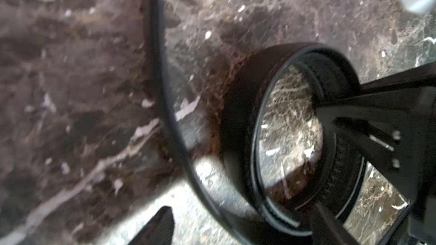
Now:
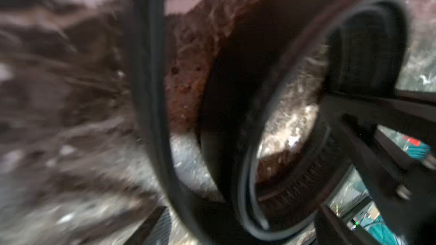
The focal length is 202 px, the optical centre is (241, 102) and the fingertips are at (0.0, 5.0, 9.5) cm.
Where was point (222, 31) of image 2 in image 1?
[218, 108]
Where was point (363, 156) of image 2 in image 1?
[363, 145]
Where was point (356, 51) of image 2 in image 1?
[320, 72]
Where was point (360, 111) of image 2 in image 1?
[344, 112]
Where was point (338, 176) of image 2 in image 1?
[357, 167]
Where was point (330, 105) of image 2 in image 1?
[324, 114]
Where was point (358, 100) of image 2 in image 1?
[337, 105]
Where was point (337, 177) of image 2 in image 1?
[356, 168]
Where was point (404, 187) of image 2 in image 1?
[395, 159]
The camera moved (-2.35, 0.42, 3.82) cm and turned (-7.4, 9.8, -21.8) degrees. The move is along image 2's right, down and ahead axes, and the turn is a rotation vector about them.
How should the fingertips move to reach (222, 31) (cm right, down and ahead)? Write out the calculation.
Same point in image 1: (218, 108)
Lens distortion: small
Corrected for the turn = (218, 108) rotated by (7.4, -9.8, 21.8) degrees = (187, 66)
Shift in x = 187 - 222 = -35 px
Pixels from centre = 187 - 241 = -54 px
Depth = (focal length × move right - pixels from centre × move ahead) / shift = (202 × (-2.35) - (-54) × 3.82) / (-35) = (-474.7 - (-206.28)) / (-35) = -268.42 / (-35) = 7.7 cm
Right of the camera ≈ -0.7 cm
Down from the camera ≈ -2.5 cm
Offset = (right, down, depth) - fingertips = (-0.7, -2.5, 7.7) - (0.0, 5.0, 9.5) = (-0.7, -7.5, -1.8) cm
Is that point where the fingertips would close? no
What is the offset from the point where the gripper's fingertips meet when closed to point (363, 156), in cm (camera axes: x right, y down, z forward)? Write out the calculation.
Same point in image 1: (363, 145)
Lens distortion: small
Corrected for the turn = (363, 145) rotated by (7.4, -9.8, 21.8) degrees = (301, 148)
Shift in x = 301 - 363 = -62 px
Pixels from centre = 301 - 241 = 60 px
Depth = (focal length × move right - pixels from centre × move ahead) / shift = (202 × (-2.35) - 60 × 3.82) / (-62) = (-474.7 - 229.2) / (-62) = -703.9 / (-62) = 11.4 cm
Right of the camera = (x - centre x) × depth / focal length = (363 - 241) × 11.4 / 202 = 6.9 cm
Down from the camera = (y - centre y) × depth / focal length = (156 - 102) × 11.4 / 202 = 3.0 cm
Offset = (right, down, depth) - fingertips = (6.9, 3.0, 11.4) - (0.0, 5.0, 9.5) = (6.9, -2.0, 1.9) cm
Is that point where the fingertips would close? no
